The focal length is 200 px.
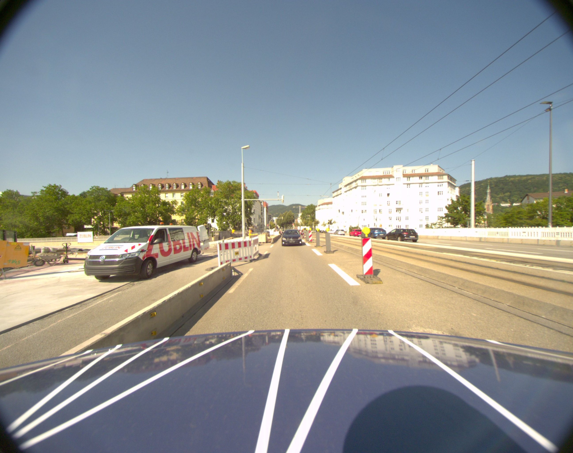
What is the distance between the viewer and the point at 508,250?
13.1 meters

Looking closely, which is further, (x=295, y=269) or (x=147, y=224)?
(x=147, y=224)

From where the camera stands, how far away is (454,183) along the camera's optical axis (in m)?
75.0

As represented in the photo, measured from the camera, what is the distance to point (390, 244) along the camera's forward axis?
16.3 meters

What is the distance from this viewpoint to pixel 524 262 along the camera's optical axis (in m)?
7.73

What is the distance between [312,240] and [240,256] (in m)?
13.2

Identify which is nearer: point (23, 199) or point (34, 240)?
point (34, 240)

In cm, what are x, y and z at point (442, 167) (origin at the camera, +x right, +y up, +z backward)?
(5698, 2238, -7419)

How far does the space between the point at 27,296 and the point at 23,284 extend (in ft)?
7.98

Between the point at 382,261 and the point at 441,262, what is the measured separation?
6.76 feet

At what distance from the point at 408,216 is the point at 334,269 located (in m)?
75.0

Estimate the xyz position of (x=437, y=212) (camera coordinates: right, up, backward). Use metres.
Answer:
(51.05, 5.68, -68.69)

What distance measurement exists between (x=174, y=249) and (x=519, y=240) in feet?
86.0

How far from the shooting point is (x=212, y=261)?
1107cm

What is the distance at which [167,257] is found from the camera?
8.42 meters

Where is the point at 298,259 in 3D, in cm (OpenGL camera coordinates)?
(56, -161, -1042)

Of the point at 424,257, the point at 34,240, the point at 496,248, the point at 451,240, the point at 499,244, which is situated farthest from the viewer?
the point at 34,240

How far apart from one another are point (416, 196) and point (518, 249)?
64091 mm

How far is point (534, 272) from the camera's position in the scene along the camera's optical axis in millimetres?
5991

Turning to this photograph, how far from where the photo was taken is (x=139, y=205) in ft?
189

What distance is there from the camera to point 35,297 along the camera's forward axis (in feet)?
19.2

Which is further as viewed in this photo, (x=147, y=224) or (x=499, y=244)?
(x=147, y=224)

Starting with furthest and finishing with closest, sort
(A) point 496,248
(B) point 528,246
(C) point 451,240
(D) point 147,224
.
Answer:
(D) point 147,224
(C) point 451,240
(B) point 528,246
(A) point 496,248
